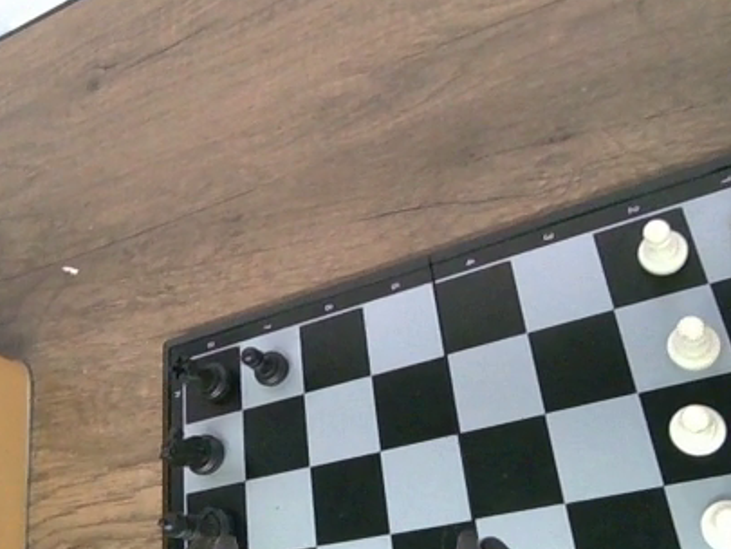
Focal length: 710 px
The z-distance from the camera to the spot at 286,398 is 30 cm.
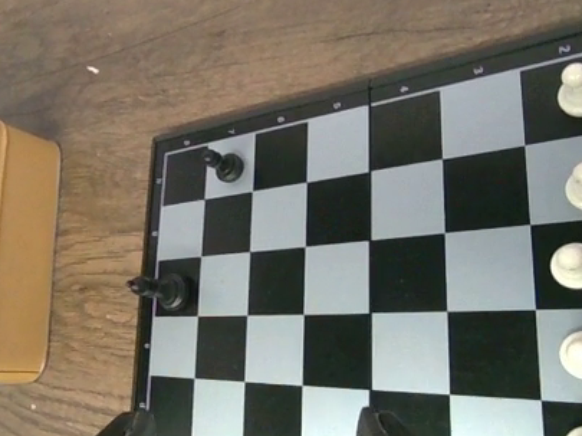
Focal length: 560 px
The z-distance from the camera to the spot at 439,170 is 24 cm.
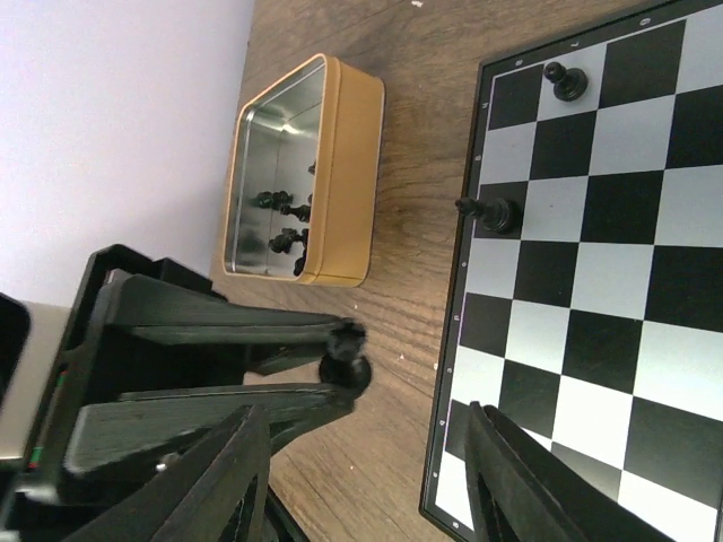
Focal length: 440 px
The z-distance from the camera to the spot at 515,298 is 23 cm.
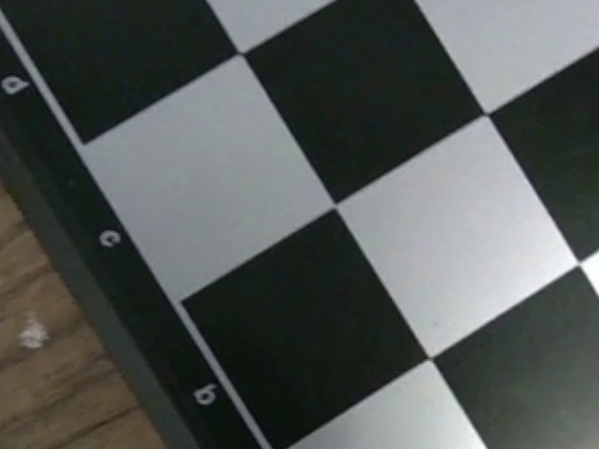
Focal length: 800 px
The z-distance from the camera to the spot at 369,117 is 14 cm.
